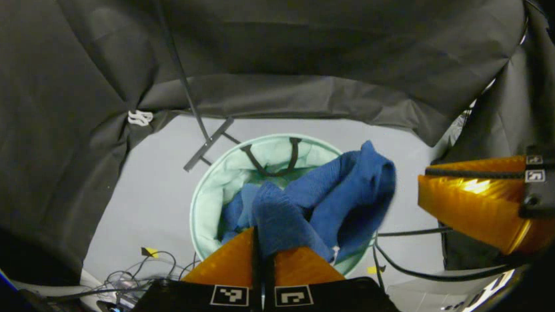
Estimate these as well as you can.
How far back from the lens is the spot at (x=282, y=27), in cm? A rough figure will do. 48 centimeters
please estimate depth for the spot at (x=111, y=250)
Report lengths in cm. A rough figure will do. 59 centimeters
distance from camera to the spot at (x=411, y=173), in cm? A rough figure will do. 83 centimeters
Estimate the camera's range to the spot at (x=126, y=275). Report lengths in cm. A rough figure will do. 55 centimeters
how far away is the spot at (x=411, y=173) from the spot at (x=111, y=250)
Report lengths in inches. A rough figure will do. 53 inches
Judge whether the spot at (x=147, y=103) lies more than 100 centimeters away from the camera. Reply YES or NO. NO
